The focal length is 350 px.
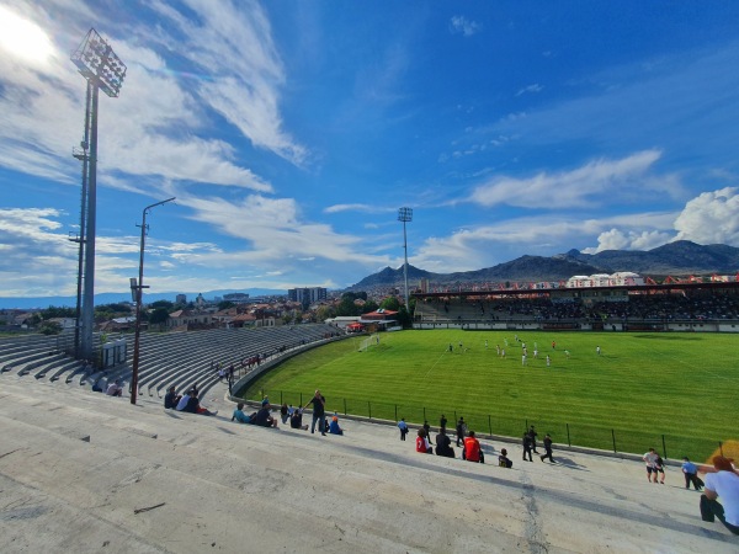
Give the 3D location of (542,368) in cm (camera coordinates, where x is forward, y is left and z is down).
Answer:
(3108, -1543, 818)

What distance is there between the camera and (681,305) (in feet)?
217

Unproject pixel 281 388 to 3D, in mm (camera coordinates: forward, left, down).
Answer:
(28672, 7244, 9169)

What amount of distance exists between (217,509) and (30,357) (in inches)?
1066

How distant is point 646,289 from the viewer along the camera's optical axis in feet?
230

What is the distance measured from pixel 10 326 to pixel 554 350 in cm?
5794

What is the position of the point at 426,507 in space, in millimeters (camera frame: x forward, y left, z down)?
(3672, -603, 2433)

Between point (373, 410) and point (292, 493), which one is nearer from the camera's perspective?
point (292, 493)

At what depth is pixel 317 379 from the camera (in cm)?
3077

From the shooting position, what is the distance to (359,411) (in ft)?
71.6

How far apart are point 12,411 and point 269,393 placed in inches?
836

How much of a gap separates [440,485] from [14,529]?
423cm

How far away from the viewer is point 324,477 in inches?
170

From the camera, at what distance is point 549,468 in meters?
11.3

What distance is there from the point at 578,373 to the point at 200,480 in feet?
105

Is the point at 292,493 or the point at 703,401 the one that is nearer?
the point at 292,493

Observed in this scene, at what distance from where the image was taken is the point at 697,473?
1261 centimetres

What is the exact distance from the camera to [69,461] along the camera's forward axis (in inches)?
175

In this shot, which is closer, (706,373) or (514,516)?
(514,516)

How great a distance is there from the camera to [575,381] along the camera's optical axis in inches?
1054

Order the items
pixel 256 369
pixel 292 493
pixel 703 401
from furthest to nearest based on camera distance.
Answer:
pixel 256 369 > pixel 703 401 > pixel 292 493

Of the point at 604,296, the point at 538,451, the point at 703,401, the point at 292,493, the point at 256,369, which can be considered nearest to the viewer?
the point at 292,493

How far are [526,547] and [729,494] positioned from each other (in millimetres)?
3574
